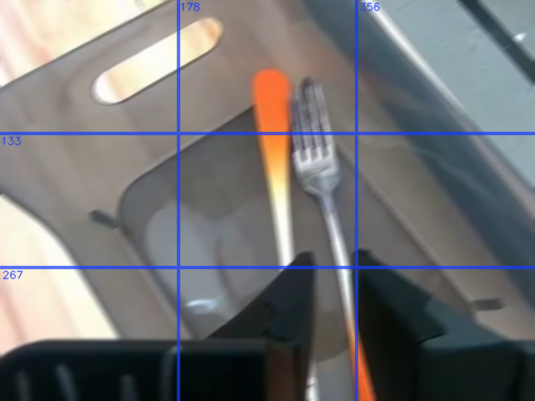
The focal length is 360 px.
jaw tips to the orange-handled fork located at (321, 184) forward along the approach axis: 8.7 cm
